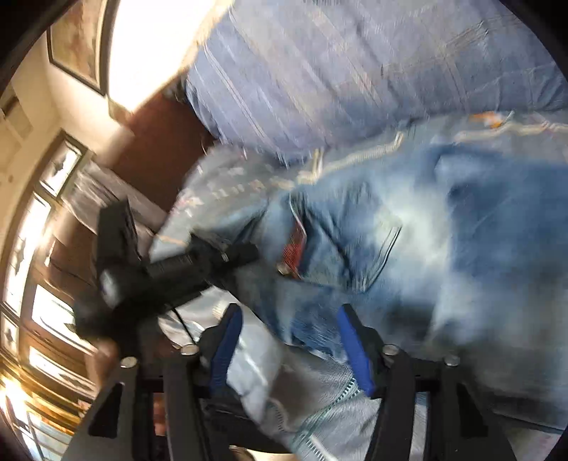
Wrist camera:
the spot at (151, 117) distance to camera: 54.2 centimeters
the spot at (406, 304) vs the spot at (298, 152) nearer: The spot at (406, 304)
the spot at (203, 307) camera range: 33.3 centimeters
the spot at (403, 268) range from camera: 15.7 centimeters
